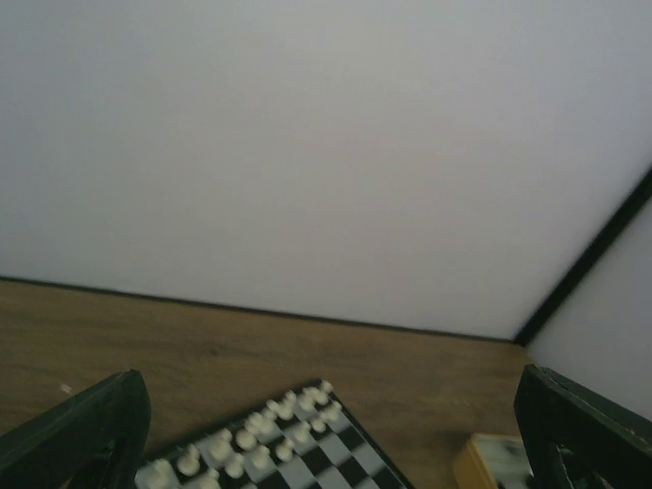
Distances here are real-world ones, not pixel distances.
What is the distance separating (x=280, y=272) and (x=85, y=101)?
35.9cm

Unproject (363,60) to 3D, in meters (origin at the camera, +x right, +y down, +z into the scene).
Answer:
(0.043, -0.245, 0.520)

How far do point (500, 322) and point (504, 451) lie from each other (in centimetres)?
38.8

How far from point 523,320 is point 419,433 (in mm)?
529

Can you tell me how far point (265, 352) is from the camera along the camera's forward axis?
0.589 metres

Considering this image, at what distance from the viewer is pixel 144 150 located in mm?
499

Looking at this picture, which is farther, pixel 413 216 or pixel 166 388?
pixel 413 216

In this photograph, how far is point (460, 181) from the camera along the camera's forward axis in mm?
678

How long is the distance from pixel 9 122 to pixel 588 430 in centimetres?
57.6

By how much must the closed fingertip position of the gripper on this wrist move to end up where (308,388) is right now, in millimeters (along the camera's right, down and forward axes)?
(-30, 156, 445)

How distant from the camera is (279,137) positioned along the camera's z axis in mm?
542

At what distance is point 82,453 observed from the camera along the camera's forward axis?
0.071 meters

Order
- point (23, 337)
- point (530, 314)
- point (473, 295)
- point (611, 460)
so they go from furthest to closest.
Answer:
point (530, 314), point (473, 295), point (23, 337), point (611, 460)

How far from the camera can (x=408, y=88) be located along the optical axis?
559mm

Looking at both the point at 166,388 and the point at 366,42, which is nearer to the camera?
the point at 166,388

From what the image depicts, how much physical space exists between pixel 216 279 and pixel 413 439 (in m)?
0.379

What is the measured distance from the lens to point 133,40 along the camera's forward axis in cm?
43.4

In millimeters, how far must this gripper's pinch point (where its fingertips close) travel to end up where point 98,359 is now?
473

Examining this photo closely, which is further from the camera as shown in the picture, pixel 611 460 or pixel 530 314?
pixel 530 314

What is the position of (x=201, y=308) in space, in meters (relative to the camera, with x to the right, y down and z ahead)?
(-0.199, 0.093, 0.616)

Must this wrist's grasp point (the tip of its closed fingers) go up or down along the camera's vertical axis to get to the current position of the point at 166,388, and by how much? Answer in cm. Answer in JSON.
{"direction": "down", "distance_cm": 13.3}

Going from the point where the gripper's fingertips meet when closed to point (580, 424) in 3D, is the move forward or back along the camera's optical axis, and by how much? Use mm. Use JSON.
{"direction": "back", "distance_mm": 24}

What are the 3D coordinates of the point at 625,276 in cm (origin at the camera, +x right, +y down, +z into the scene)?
(61.5, 6.0, 82.3)

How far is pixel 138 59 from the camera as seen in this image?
0.445 m

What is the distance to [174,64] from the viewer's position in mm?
458

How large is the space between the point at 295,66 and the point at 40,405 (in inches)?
18.56

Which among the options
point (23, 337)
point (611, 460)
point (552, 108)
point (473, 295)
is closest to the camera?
point (611, 460)
